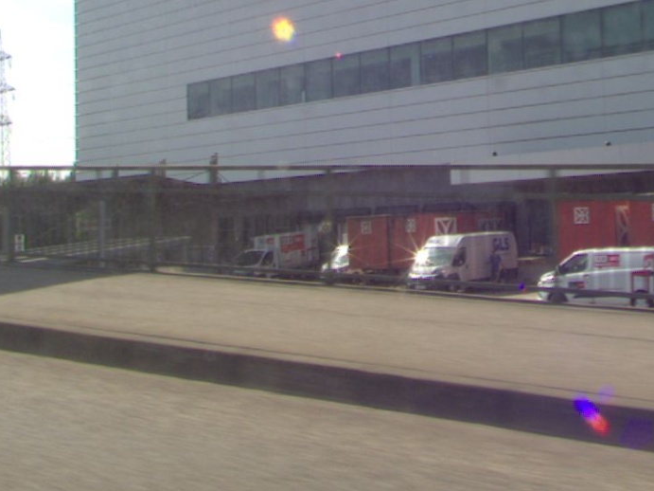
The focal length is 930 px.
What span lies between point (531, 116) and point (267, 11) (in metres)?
20.9

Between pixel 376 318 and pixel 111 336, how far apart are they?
6.75 feet

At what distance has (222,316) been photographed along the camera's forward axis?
7936 mm

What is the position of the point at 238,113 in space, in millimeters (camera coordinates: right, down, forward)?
(-5717, -8366, 61543)

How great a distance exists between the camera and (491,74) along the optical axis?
48488mm

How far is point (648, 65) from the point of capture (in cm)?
4240

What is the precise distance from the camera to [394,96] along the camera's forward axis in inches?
2081

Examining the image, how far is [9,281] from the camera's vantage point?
10312mm

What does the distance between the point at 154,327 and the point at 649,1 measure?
40.4 m

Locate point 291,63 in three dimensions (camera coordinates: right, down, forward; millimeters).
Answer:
(-2198, -11059, 58339)

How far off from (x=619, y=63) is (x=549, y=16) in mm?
4707

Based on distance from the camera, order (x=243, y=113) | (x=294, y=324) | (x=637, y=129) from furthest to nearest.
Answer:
1. (x=243, y=113)
2. (x=637, y=129)
3. (x=294, y=324)

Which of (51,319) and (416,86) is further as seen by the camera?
(416,86)

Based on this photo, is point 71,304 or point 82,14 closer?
point 71,304

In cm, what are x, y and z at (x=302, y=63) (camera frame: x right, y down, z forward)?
(-146, -1094, 5768)

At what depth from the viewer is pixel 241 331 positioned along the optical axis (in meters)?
7.23

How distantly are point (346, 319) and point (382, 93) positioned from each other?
46788 mm

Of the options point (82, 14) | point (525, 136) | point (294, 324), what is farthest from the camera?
point (82, 14)

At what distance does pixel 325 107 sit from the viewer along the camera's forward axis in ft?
185

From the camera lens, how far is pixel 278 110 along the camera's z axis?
5908 cm

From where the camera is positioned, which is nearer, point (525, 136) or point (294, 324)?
point (294, 324)

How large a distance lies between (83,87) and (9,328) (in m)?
68.7

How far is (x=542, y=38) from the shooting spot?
159 feet
